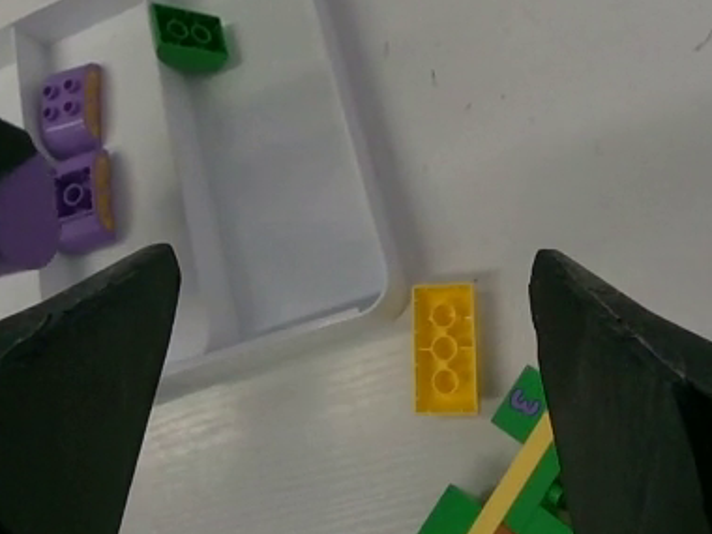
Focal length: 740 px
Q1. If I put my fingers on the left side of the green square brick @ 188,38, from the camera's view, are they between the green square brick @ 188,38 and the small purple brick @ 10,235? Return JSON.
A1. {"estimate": "yes"}

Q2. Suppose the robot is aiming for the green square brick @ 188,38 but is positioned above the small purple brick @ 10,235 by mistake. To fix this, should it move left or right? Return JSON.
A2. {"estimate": "right"}

